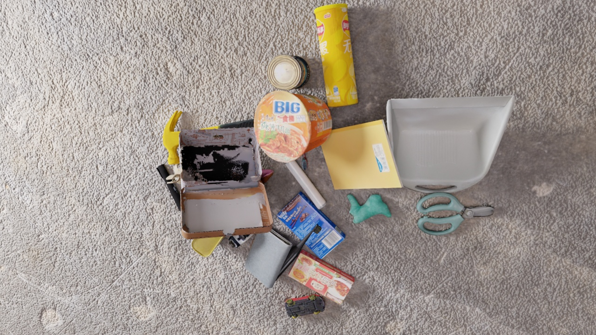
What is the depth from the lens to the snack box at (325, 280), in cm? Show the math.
Edge pixels: (294, 262), (348, 292)
Real size across the view: about 15.6 cm
Apparent size = sqrt((348 - 294)^2 + (292 - 262)^2) = 62 px
Focal length: about 430 px
Depth = focal length * real size / apparent size = 430 * 15.6 / 62 = 108.2 cm
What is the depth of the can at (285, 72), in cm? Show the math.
Edge pixels: (267, 72), (309, 72)
Real size across the view: about 9.3 cm
Apparent size = 309 - 267 = 42 px
Depth = focal length * real size / apparent size = 430 * 9.3 / 42 = 95.2 cm
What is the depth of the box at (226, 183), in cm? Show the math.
Edge pixels: (226, 128), (226, 235)
Real size across the view: about 22.9 cm
Apparent size = 235 - 128 = 107 px
Depth = focal length * real size / apparent size = 430 * 22.9 / 107 = 92.0 cm
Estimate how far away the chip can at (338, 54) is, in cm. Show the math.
Edge pixels: (330, 4), (342, 106)
Real size across the view: about 22.3 cm
Apparent size = sqrt((342 - 330)^2 + (106 - 4)^2) = 103 px
Depth = focal length * real size / apparent size = 430 * 22.3 / 103 = 93.1 cm
